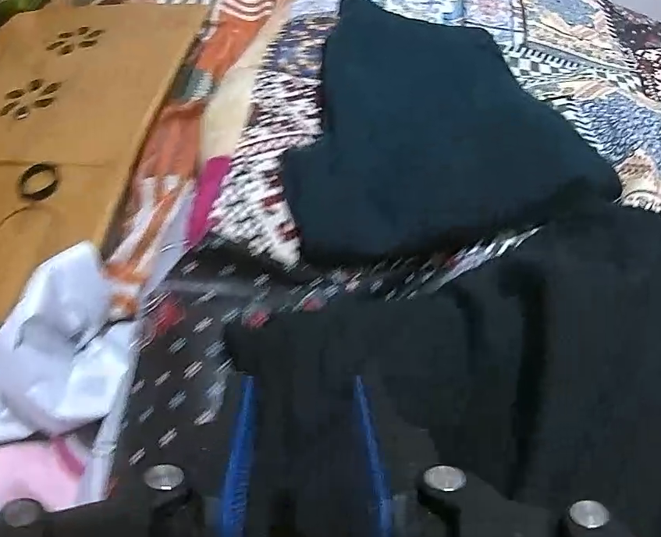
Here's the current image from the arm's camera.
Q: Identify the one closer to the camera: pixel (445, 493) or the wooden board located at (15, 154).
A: pixel (445, 493)
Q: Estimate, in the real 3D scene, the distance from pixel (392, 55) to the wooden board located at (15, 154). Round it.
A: Straight line: 38 centimeters.
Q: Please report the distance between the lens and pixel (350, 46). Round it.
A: The camera is 44 centimeters from pixel (350, 46).
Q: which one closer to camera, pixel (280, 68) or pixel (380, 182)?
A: Pixel (380, 182) sits closer.
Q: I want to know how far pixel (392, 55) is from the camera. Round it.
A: Estimated at 44 centimeters.
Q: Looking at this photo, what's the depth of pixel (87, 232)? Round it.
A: The camera is 34 centimeters from pixel (87, 232).
